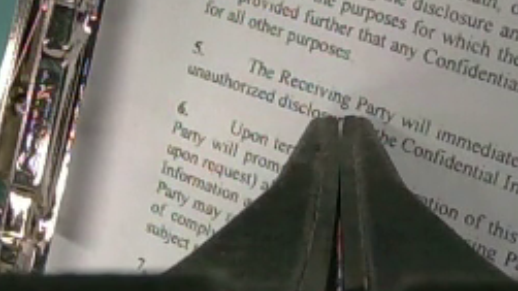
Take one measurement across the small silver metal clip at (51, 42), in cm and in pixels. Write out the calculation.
Real size ≈ 1.7 cm
Edges: (10, 33), (91, 51)
Size in pixels = √((91 - 10)² + (51 - 33)²) = 83 px
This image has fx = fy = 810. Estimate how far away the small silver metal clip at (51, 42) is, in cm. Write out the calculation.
Distance from the camera = focal length × real size / size in pixels = 810 × 1.7 / 83 = 16.6 cm
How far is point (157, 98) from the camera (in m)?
0.169
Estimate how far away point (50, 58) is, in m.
0.170
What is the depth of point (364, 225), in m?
0.092
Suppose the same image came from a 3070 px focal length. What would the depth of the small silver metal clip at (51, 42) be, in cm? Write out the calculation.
Distance from the camera = focal length × real size / size in pixels = 3070 × 1.7 / 83 = 62.9 cm
